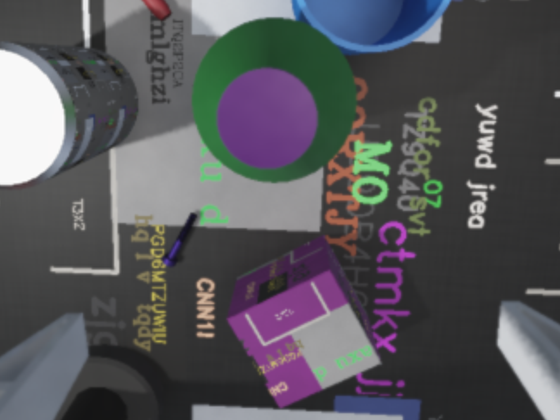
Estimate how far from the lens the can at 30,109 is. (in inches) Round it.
9 in

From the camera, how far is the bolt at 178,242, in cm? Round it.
36 cm

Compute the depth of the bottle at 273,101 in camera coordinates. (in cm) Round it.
14 cm

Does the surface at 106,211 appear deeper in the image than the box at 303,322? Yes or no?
yes

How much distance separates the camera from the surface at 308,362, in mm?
326 mm

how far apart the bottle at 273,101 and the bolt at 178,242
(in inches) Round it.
9 in

